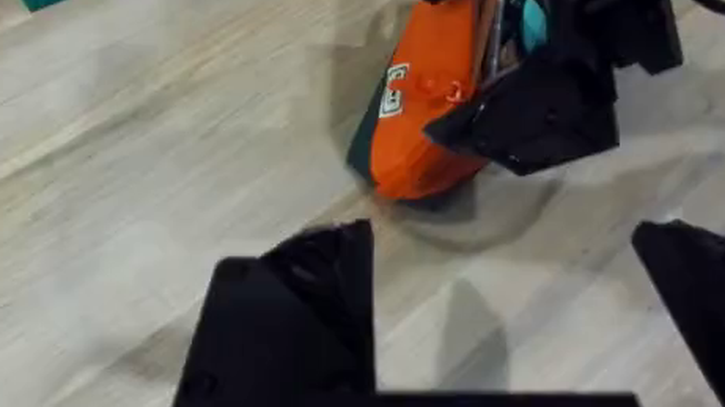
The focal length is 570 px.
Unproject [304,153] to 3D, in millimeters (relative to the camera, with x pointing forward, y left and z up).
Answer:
(406, 41, 36)

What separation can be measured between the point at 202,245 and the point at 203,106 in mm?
99

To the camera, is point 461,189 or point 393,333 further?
point 461,189

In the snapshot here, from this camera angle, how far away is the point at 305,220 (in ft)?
1.294

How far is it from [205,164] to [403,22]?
0.620ft

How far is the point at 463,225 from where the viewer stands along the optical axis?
41.2 cm

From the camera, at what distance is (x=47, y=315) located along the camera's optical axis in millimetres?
354

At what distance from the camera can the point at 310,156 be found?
40.7 centimetres

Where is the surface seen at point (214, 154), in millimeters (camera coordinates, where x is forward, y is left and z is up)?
(396, 101, 34)

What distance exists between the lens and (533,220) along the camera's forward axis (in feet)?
1.385

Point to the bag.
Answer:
(419, 117)

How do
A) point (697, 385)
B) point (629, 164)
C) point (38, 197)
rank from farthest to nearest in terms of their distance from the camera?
point (629, 164) > point (697, 385) > point (38, 197)

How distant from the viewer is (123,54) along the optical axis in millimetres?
403

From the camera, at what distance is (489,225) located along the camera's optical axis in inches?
16.35

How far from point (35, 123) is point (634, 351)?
44.1cm

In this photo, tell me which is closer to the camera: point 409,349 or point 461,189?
point 409,349

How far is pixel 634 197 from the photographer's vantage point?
1.447ft

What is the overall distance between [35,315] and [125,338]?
0.054 meters
